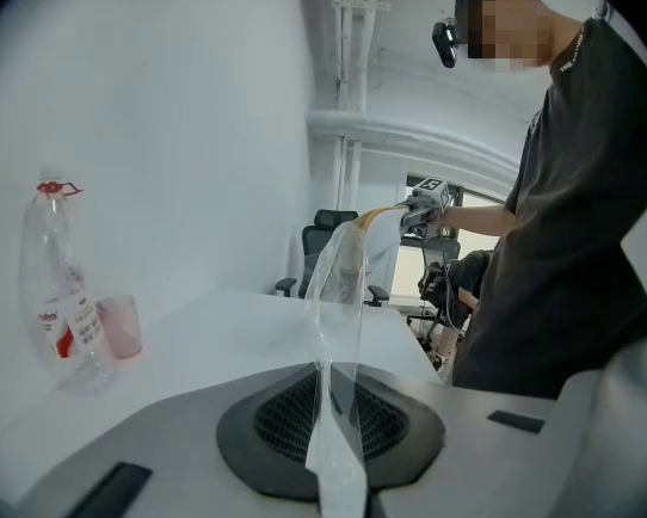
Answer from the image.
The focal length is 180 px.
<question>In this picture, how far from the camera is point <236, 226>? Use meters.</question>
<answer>0.66</answer>
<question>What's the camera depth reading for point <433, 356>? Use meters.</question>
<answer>1.38</answer>
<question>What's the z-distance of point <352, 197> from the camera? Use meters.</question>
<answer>1.88</answer>
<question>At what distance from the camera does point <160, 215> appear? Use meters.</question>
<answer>0.32</answer>
